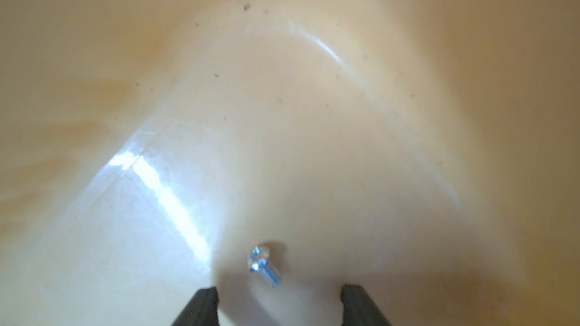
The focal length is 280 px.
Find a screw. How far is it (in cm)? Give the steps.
Position in the image: (258, 264)
Edge pixels: (254, 248), (269, 283)
Apparent size = √((269 - 254)² + (283 - 248)²) = 38 px
True size ≈ 1.4 cm
Depth = focal length · true size / apparent size = 280 · 1.4 / 38 = 10.3 cm
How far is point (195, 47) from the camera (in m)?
0.091
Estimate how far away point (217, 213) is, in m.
0.101
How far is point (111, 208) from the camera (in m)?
0.102
